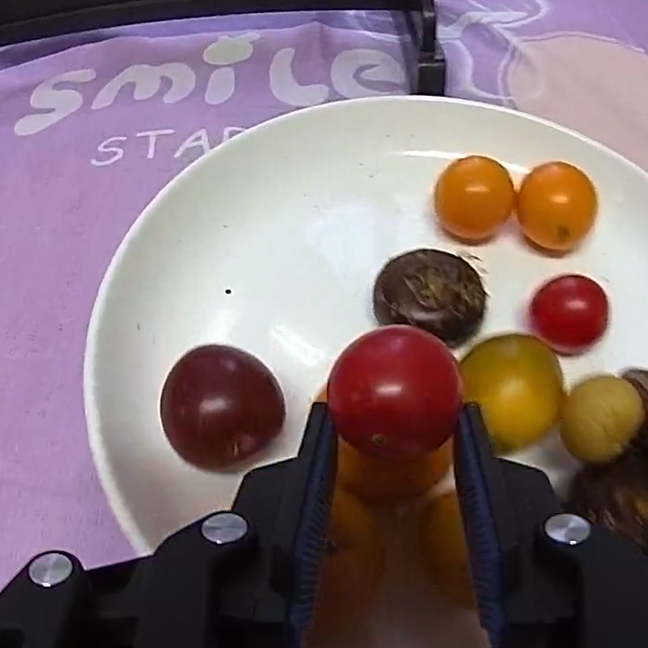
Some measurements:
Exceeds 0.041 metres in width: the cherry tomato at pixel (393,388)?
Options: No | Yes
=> No
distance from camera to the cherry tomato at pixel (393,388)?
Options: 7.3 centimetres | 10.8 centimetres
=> 10.8 centimetres
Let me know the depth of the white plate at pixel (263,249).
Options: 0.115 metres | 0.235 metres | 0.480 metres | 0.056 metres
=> 0.235 metres
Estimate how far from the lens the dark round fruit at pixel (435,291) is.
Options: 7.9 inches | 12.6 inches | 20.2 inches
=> 7.9 inches
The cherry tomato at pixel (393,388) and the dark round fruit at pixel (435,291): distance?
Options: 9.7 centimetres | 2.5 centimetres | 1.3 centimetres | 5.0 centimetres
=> 9.7 centimetres
